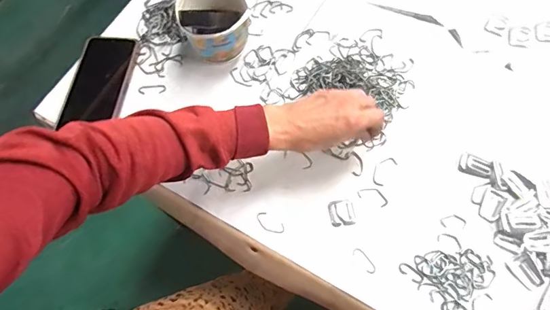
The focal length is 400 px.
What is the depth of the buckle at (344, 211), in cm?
49.6
